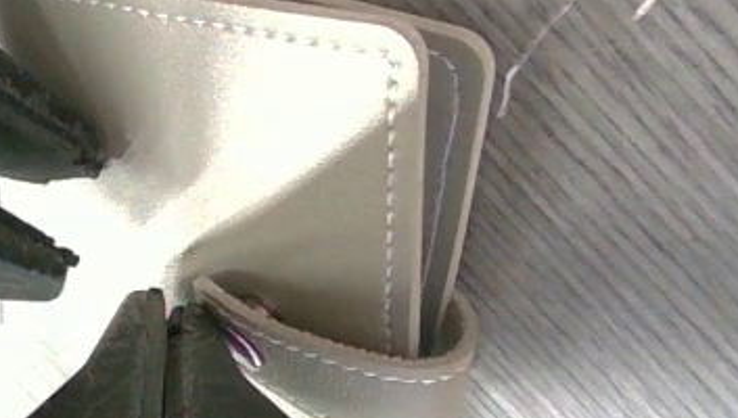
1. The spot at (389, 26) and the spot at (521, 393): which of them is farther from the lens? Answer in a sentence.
The more distant is the spot at (521, 393).
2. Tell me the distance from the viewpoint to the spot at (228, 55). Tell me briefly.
Depth: 11.7 cm.
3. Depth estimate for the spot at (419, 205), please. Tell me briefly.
Somewhere near 11.7 cm.
